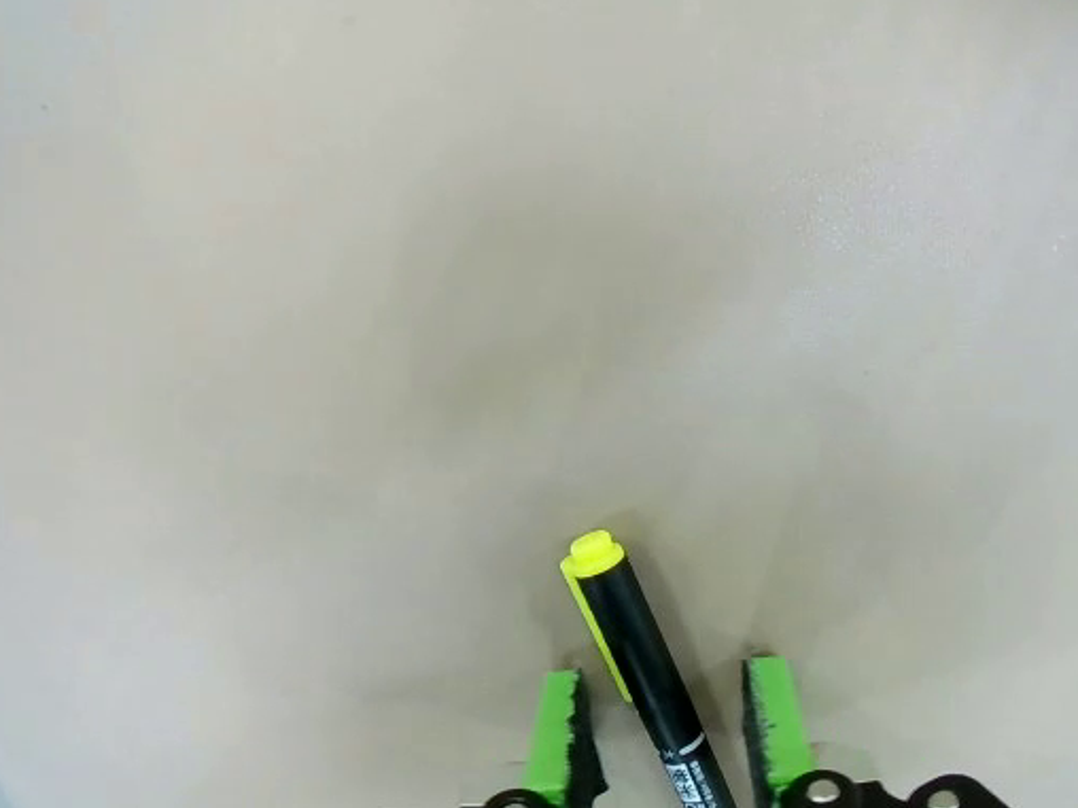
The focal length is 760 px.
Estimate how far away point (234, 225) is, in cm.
13.6
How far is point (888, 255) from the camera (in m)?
0.132
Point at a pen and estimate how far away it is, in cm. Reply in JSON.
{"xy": [599, 573], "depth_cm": 14.3}
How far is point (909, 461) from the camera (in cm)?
14.3
